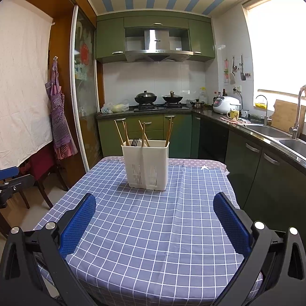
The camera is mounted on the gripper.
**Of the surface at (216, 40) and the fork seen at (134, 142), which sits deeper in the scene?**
the surface at (216, 40)

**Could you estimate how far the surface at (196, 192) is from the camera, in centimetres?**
approximately 45.3 centimetres

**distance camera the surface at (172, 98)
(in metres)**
approximately 1.901 metres

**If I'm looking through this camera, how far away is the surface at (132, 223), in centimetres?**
approximately 34.6 centimetres

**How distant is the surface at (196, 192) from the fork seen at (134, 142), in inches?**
approximately 10.5 inches

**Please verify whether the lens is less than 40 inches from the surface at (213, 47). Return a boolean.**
false

